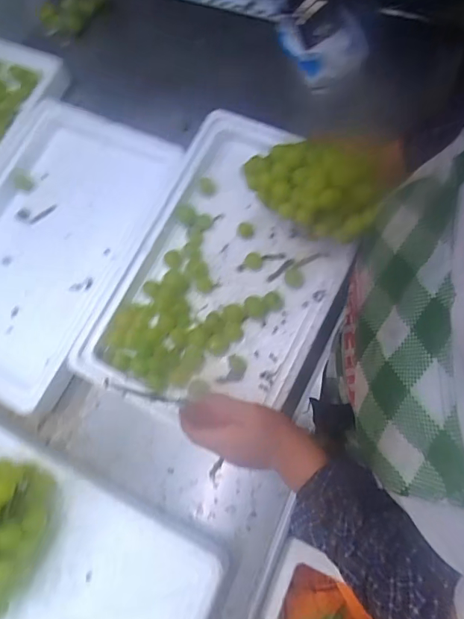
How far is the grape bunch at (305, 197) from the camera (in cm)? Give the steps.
Endpoints: (248, 187), (385, 187)
True span: about 16.4 cm
Span in the image = 385 - 248 = 137 px
Focal length: about 440 px
Distance = focal length * true span / span in the image = 440 * 16.4 / 137 = 52.7 cm
